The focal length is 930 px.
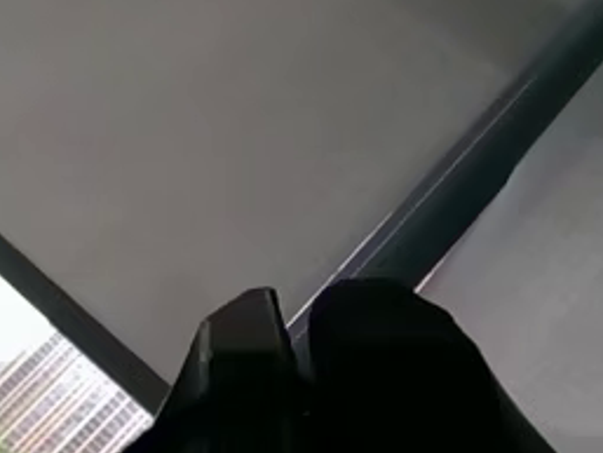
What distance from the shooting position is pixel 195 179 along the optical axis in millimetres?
697

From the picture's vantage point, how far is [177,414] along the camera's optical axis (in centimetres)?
7.4

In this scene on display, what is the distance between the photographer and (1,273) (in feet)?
2.124

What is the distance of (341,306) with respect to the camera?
0.084m

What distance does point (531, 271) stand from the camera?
0.692 metres

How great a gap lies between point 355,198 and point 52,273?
0.756 ft

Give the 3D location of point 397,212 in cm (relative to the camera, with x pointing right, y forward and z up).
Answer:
(7.0, 70.0, 1.0)

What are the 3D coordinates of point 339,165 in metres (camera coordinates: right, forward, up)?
(0.027, 0.713, 0.046)

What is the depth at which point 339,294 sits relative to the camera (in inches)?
3.46

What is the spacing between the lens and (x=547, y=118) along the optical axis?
71.5cm

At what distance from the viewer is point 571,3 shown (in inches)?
29.99

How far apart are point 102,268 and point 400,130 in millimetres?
250

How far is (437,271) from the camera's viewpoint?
27.00 inches

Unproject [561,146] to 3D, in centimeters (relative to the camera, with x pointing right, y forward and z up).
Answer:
(19.3, 71.9, 5.9)
